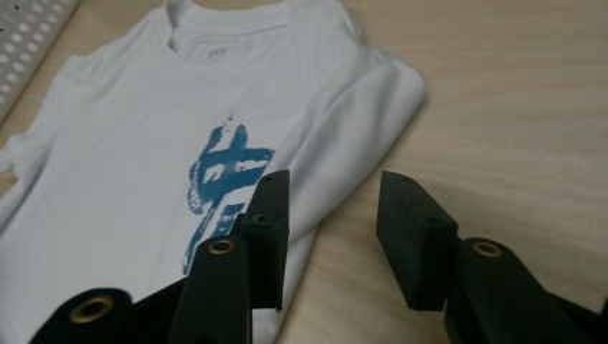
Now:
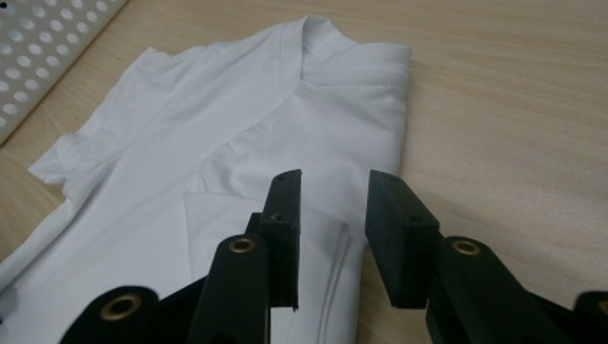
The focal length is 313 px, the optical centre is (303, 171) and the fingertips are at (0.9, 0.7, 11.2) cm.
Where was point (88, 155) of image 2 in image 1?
[31, 143]
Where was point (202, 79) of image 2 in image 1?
[107, 67]
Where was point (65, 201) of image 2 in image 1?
[17, 182]
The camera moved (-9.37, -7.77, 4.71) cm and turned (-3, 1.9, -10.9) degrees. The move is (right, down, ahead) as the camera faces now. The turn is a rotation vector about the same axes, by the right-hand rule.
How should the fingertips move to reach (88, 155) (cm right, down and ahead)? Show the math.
Match in image 1: (31, 143)
Lens distortion: small
Corrected for the turn = (31, 143) rotated by (3, -1.9, 10.9) degrees = (22, 71)
Parallax in y = 71 - 155 = -84 px
Pixels from centre = 71 - 171 = -100 px
Depth = (focal length · move down - pixels from centre · move ahead) / parallax = (313 · (-7.77) - (-100) · 4.71) / (-84) = (-2432.01 - (-471)) / (-84) = -1961.01 / (-84) = 23.3 cm
Right of the camera ≈ -16.2 cm
Down from the camera ≈ -1.2 cm
From the fingertips = (right, down, depth) - fingertips = (-16.2, -1.2, 23.3) - (0.9, 0.7, 11.2) = (-17.1, -1.9, 12.1) cm
Between the fingers? no
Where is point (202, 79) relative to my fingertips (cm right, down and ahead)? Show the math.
Match in image 1: (107, 67)
Lens distortion: small
Corrected for the turn = (107, 67) rotated by (3, -1.9, 10.9) degrees = (114, 8)
Parallax in x = 114 - 202 = -88 px
Pixels from centre = 114 - 303 = -189 px
Depth = (focal length · move right - pixels from centre · move ahead) / parallax = (313 · (-9.37) - (-189) · 4.71) / (-88) = (-2932.81 - (-890.19)) / (-88) = -2042.62 / (-88) = 23.2 cm
Right of the camera = (x - centre x) · depth / focal length = (202 - 303) · 23.2 / 313 = -7.5 cm
Down from the camera = (y - centre y) · depth / focal length = (79 - 171) · 23.2 / 313 = -6.8 cm
From the fingertips = (right, down, depth) - fingertips = (-7.5, -6.8, 23.2) - (0.9, 0.7, 11.2) = (-8.4, -7.5, 12.0) cm
Between the fingers? no
